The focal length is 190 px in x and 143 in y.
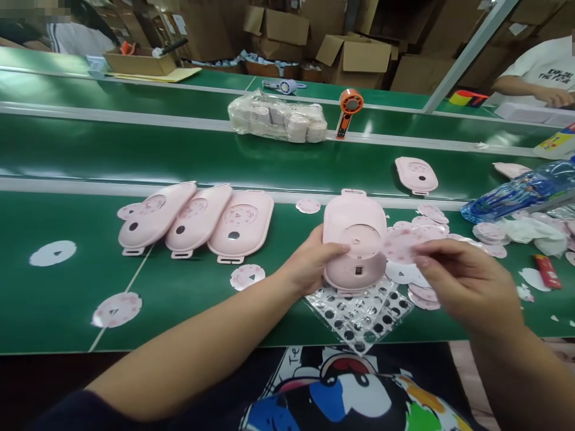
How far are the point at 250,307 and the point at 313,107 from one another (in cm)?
64.0

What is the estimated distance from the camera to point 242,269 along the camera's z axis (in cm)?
31.1

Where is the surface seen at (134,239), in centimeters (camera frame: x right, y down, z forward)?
(-23.1, 5.0, 32.5)

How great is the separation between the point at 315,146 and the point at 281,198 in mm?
310

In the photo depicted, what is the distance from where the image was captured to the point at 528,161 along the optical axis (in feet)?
1.969

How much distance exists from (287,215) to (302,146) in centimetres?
35.9

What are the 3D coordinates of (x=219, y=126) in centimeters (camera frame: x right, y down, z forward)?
(-18.7, -33.3, 56.5)

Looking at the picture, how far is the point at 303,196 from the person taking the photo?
1.347 feet

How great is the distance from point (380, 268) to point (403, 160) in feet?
1.379

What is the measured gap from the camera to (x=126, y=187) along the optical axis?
1.431 feet

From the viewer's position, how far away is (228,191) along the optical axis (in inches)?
14.33

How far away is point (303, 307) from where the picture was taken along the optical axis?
27.1 cm

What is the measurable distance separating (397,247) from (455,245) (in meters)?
0.051

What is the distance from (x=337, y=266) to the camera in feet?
0.770

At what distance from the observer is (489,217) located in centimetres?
33.4

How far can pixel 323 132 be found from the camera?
0.522 metres

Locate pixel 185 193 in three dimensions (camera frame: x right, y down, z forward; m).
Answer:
(-0.177, -0.051, 0.364)

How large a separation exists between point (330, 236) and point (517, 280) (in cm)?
38.5
